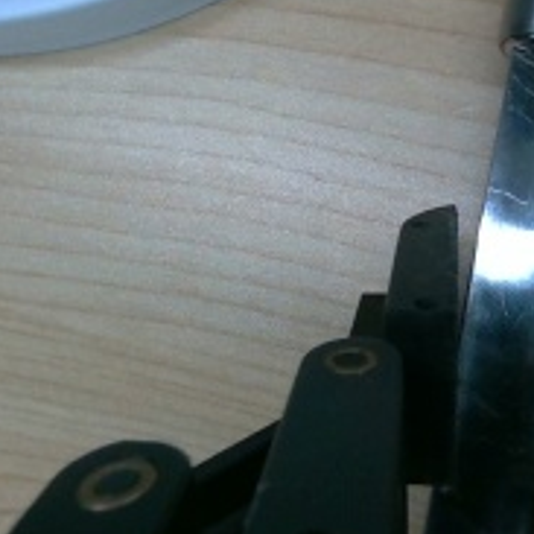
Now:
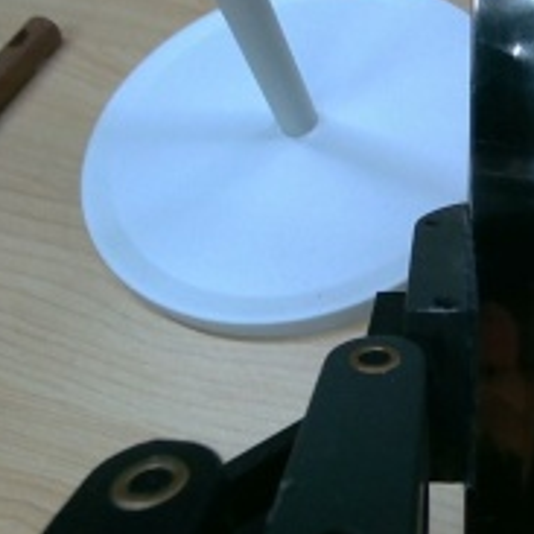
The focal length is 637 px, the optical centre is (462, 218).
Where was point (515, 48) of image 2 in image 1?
moved
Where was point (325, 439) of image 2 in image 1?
on the gripper
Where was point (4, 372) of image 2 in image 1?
out of view
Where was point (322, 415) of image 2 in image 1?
on the gripper
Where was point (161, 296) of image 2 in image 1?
out of view
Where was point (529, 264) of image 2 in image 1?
moved
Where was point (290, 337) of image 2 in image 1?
[49, 54]
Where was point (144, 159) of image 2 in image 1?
out of view
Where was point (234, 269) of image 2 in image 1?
out of view
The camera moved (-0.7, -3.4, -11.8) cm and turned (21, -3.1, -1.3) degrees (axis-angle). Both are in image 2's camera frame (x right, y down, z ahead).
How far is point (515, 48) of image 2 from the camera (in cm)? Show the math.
In image 1: it moved, so can't triangulate
Depth by eye ≈ 8.6 cm
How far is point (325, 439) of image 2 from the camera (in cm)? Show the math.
In image 1: it moves with the camera, so can't triangulate
Depth by eye ≈ 5.8 cm
